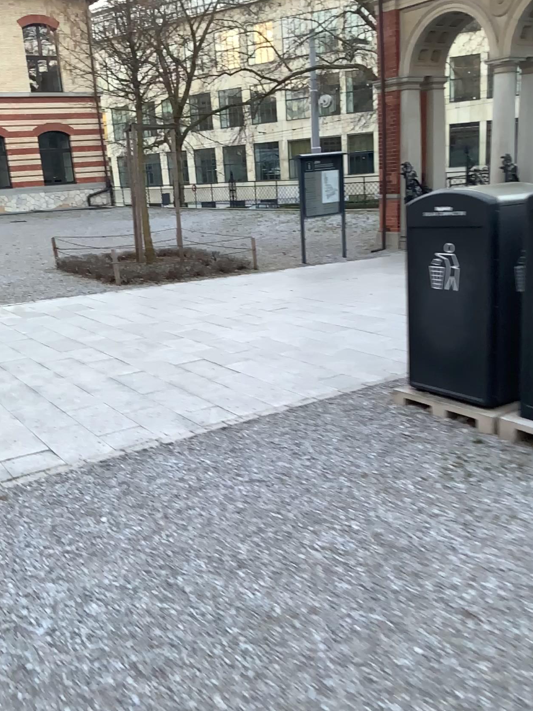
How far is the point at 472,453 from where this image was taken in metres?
3.72

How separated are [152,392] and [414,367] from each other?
6.18ft

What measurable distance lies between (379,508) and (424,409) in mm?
1421

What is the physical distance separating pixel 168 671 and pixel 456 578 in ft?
3.75

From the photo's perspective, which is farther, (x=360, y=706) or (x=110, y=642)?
(x=110, y=642)

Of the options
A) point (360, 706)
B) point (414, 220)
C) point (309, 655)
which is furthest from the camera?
point (414, 220)

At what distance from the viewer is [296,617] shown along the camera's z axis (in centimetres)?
241

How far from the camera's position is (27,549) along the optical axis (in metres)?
2.91

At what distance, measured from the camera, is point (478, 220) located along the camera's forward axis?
3.82m

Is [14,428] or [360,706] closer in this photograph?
[360,706]

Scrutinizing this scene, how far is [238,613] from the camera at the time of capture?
96.3 inches

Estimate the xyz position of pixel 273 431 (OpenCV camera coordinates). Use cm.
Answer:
(5, 47, 421)

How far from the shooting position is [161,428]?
431cm

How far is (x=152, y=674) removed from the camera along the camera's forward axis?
2154mm

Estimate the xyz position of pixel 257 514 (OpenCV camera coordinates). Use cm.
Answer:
(-4, 74, 315)

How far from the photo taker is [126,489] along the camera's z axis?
349 cm

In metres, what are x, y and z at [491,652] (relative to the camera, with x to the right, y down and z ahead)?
(0.73, 0.96, 2.22)

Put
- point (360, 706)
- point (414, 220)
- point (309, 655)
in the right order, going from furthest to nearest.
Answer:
point (414, 220) > point (309, 655) > point (360, 706)

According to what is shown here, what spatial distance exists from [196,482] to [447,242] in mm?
2003

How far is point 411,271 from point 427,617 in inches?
96.2

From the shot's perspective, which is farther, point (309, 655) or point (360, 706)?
point (309, 655)

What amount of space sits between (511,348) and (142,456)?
225 cm

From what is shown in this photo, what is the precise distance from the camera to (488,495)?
3.26 meters
